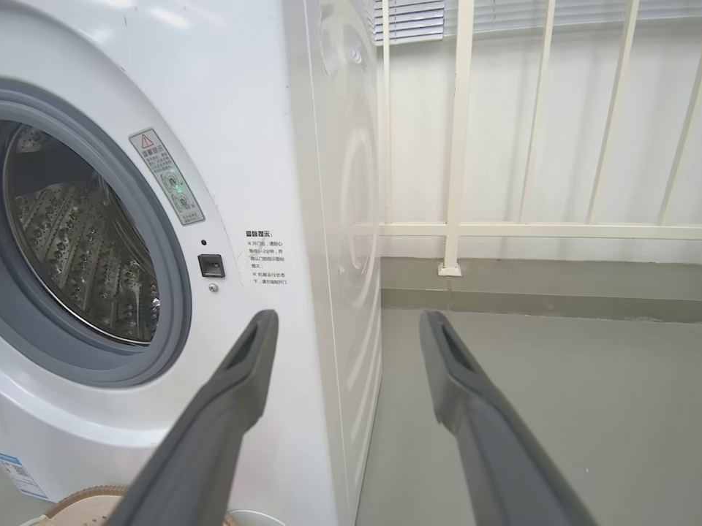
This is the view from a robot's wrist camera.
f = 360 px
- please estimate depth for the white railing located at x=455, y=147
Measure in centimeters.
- ~105.9 centimeters
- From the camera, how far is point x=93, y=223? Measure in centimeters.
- ~67.3 centimeters
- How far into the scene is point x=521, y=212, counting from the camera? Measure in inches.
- ~45.2 inches
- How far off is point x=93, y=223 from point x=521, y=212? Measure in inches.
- ~44.6 inches
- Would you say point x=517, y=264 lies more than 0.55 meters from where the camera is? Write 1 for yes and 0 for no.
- 1
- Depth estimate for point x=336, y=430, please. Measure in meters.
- ~0.371 meters
